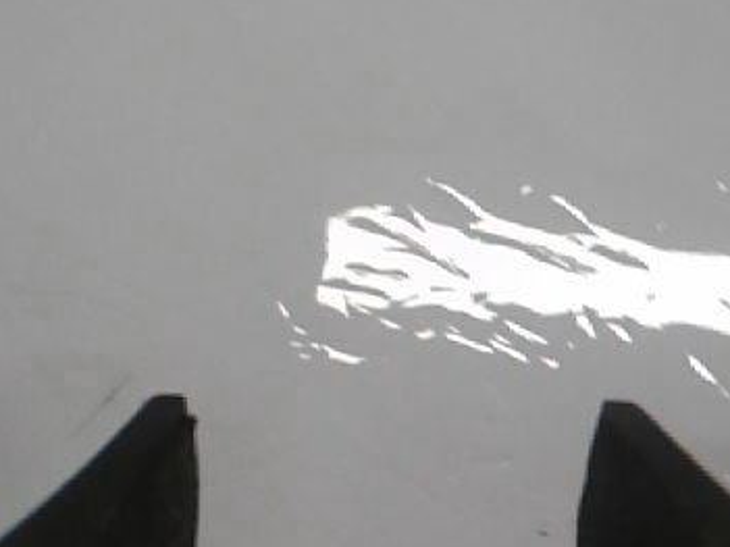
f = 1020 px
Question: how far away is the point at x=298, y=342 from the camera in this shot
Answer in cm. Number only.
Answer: 25.5

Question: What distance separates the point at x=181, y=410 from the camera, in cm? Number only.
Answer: 10.7

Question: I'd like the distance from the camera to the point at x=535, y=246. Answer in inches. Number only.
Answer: 10.7

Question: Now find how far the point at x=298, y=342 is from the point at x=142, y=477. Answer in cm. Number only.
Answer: 16.1

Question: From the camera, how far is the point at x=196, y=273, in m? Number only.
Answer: 0.258

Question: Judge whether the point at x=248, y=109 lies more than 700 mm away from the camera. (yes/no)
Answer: No.

